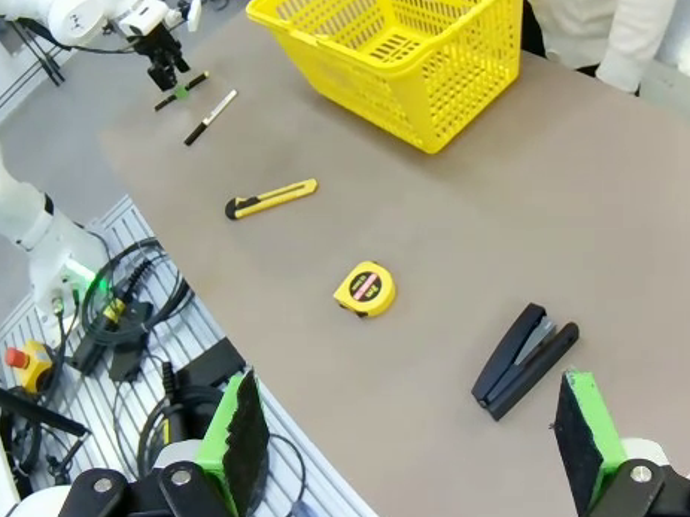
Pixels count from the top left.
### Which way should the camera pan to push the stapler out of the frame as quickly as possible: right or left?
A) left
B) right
A

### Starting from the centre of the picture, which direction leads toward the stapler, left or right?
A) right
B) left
A

